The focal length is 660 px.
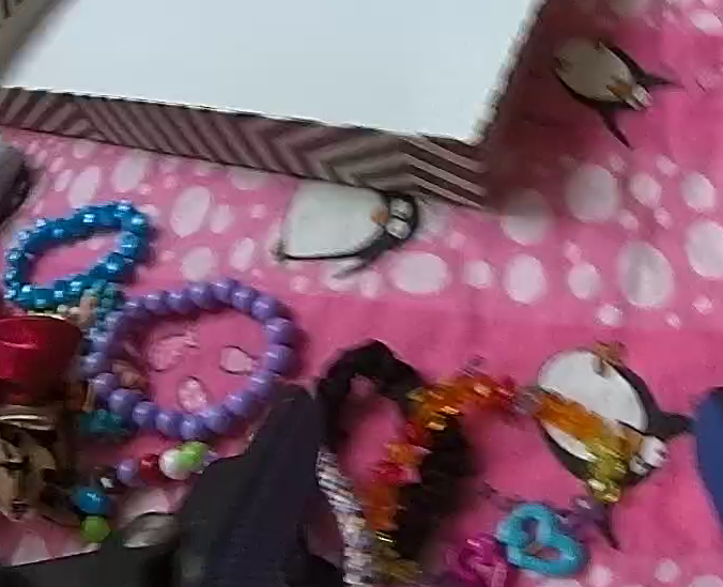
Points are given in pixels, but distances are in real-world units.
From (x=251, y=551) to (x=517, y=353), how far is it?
0.425 ft

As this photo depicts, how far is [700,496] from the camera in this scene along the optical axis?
6.33 inches

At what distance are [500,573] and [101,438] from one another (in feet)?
0.448

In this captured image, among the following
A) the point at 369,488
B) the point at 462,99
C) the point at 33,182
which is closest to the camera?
the point at 369,488

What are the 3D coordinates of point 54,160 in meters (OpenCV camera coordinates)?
(-0.152, -0.059, 0.292)

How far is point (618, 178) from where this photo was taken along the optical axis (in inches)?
8.47

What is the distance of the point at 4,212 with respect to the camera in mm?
287

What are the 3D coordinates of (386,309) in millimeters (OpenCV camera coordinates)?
(8, 5, 214)

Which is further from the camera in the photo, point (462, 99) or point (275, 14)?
point (275, 14)

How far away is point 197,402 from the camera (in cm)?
21.5

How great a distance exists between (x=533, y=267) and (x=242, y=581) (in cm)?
15.2

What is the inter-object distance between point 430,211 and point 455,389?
0.232 ft

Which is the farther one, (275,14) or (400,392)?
(275,14)

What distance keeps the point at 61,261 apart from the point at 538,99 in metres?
0.207

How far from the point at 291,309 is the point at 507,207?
0.267ft

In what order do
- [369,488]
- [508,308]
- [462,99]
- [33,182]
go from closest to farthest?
[369,488], [508,308], [462,99], [33,182]

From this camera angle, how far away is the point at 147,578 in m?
0.072

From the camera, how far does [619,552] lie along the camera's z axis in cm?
16.1

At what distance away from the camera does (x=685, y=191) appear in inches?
8.10

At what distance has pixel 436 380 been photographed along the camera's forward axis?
7.81 inches

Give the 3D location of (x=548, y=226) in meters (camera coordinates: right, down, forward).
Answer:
(0.062, -0.022, 0.213)

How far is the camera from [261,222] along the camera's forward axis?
24.2cm

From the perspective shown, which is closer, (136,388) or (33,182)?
(136,388)
